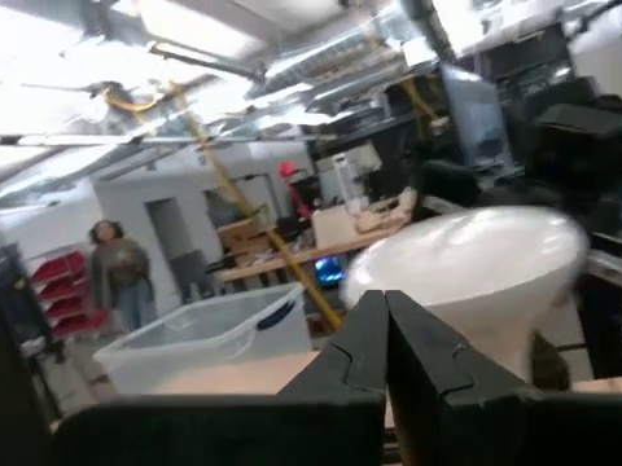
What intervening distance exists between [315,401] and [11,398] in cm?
120.9

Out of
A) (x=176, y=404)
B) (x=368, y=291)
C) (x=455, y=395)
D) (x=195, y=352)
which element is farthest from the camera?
(x=195, y=352)

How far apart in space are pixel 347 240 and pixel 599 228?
2.193 m

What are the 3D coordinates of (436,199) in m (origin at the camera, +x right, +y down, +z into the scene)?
(0.093, -0.024, 0.303)

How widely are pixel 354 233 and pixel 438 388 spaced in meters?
2.418

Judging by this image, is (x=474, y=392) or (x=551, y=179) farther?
(x=551, y=179)

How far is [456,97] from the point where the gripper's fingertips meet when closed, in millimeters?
967

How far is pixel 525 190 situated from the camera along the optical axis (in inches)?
10.33

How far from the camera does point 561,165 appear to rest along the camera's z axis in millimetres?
250

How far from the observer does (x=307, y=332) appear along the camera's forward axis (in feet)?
3.314

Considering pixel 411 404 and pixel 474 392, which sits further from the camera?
pixel 411 404

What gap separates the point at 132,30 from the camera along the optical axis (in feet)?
9.391

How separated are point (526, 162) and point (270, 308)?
0.707 meters

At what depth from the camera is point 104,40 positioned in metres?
2.679

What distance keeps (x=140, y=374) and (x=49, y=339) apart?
1.638m

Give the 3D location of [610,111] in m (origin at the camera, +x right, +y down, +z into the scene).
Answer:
(0.188, -0.076, 0.244)

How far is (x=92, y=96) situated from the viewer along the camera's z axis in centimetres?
386.4

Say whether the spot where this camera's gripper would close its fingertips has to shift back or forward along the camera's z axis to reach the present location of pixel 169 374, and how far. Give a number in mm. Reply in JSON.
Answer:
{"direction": "forward", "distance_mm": 786}

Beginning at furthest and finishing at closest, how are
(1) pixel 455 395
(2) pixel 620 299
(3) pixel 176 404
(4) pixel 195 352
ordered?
(4) pixel 195 352, (2) pixel 620 299, (1) pixel 455 395, (3) pixel 176 404

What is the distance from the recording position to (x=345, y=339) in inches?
2.92

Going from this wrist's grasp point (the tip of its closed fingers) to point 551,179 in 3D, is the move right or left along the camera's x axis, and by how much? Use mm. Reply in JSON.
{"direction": "right", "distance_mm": 136}

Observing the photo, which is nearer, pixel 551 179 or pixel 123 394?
pixel 551 179

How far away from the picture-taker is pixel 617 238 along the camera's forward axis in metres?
0.249

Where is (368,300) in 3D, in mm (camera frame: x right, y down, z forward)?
(13, 15, 94)

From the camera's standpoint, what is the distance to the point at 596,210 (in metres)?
0.252

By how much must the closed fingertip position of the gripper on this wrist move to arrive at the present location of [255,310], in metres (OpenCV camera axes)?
(-0.155, 0.172, 0.954)
